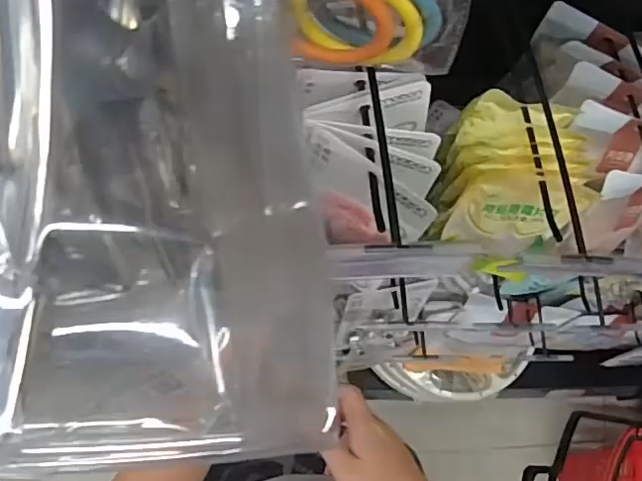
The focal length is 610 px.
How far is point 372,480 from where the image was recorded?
42.6 cm

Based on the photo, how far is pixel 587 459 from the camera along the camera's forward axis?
1.313m

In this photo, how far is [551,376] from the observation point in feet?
4.591

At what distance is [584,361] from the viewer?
4.518 ft
